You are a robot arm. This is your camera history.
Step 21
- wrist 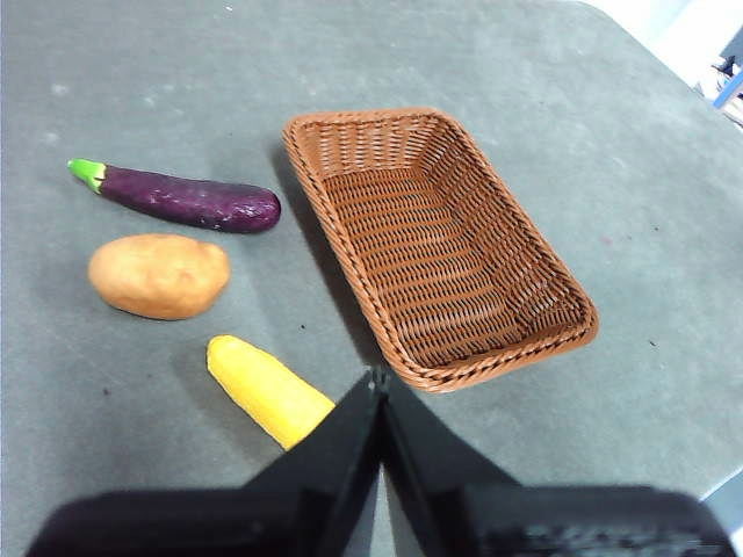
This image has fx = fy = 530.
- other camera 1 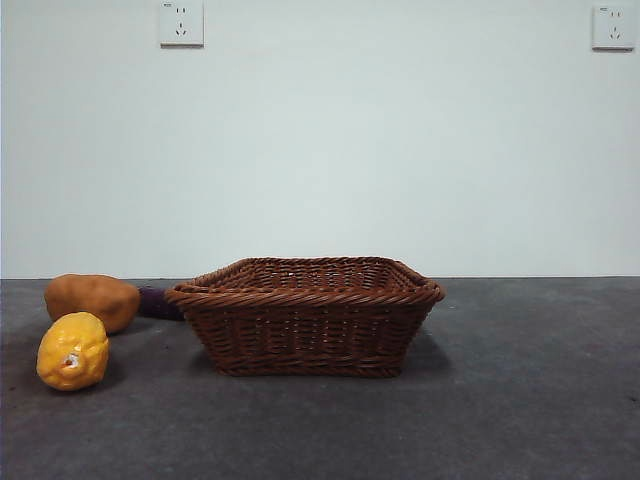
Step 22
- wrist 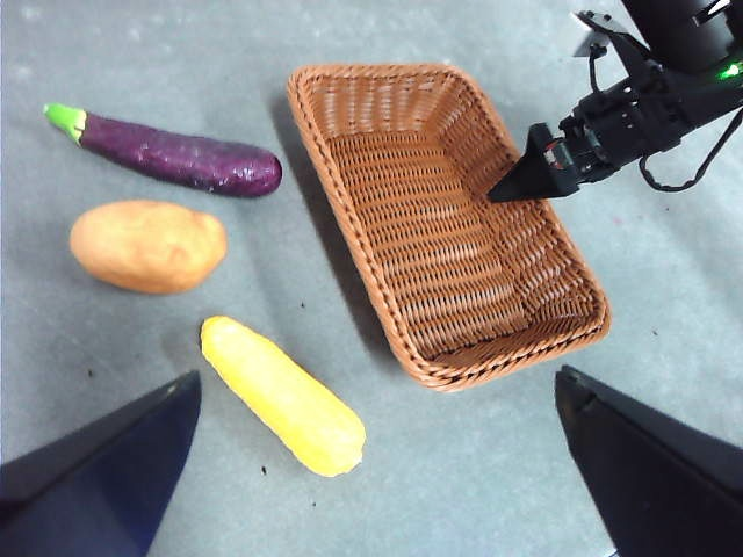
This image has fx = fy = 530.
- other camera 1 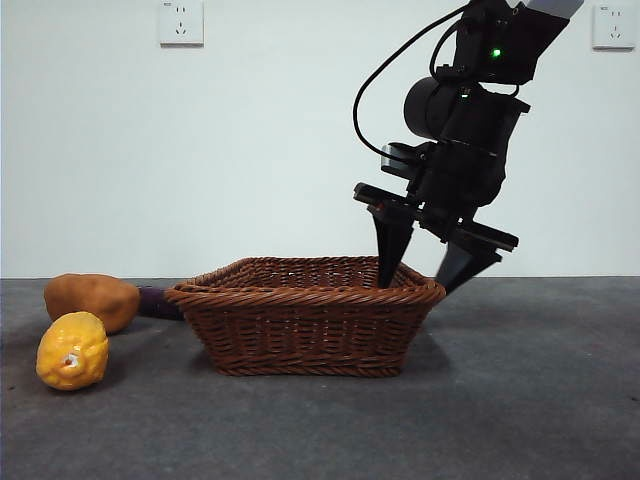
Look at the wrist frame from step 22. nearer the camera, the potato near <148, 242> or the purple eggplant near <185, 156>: the potato
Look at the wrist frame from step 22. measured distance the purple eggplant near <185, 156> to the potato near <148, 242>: 9.9 centimeters
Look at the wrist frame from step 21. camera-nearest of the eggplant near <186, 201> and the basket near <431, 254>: the eggplant
